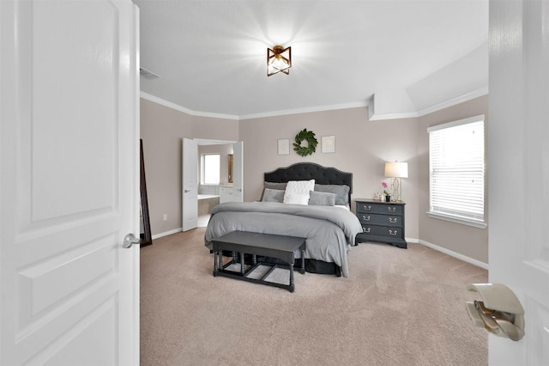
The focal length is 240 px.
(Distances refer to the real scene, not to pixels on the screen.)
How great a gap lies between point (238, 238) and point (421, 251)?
2992 millimetres

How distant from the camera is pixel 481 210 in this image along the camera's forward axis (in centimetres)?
325

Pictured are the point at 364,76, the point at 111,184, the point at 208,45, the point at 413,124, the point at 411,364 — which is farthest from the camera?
the point at 413,124

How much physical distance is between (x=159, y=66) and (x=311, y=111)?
115 inches

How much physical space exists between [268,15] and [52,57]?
1.96m

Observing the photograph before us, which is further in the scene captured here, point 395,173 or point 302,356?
point 395,173

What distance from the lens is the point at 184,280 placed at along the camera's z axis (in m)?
2.73

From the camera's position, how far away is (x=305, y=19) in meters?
2.24

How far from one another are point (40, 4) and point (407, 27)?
279 cm

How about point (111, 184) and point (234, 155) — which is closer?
point (111, 184)

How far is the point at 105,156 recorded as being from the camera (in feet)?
3.10

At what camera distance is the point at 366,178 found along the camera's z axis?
15.2 feet

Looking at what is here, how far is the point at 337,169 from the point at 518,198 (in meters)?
4.36

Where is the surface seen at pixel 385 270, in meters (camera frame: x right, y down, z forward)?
(1.41, 1.10, 3.08)

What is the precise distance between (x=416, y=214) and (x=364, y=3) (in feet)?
11.7

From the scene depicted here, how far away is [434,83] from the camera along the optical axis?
140 inches

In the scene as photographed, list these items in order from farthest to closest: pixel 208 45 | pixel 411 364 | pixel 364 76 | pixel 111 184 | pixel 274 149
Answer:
pixel 274 149, pixel 364 76, pixel 208 45, pixel 411 364, pixel 111 184

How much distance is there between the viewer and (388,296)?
2.39m

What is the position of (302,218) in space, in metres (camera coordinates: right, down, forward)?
(0.34, 0.44, 3.00)

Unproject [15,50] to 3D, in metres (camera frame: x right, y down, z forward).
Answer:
(-0.66, -0.34, 0.62)

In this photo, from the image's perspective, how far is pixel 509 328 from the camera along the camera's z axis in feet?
1.62

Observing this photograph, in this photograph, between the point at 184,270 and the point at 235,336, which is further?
the point at 184,270

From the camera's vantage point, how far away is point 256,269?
10.0ft
